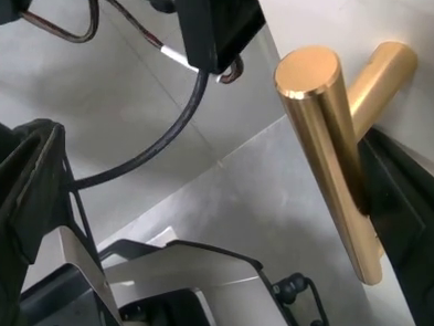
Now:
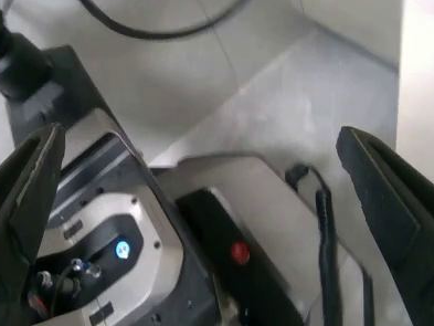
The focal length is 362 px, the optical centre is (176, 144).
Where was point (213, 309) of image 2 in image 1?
out of view
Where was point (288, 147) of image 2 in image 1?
[298, 219]
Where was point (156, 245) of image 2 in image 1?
out of view
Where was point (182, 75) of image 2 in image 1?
[191, 130]
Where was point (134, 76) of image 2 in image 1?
[137, 128]
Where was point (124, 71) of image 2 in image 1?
[126, 123]
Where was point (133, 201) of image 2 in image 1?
out of view
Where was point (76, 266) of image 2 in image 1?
out of view
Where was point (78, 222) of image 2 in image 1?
out of view
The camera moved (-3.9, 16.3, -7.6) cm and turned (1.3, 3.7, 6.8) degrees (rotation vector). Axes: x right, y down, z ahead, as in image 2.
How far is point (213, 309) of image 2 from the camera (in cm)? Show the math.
Match in image 1: out of view, so can't triangulate
Estimated depth ≈ 31.8 cm
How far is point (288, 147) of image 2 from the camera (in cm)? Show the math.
Match in image 1: (298, 219)
Lens distortion: small
Without the rotation = (298, 219) rotated by (-1.3, -3.7, -6.8) degrees = (281, 213)
Shift in y = 213 − 147 = 66 px
Pixels from centre = 213 − 144 = 69 px
Depth = (focal length × move down − pixels from centre × move ahead) ÷ shift = (362 × 16.3 − 69 × (-7.6)) ÷ 66 = (5900.6 − (-524.4)) ÷ 66 = 6425 ÷ 66 = 97.3 cm
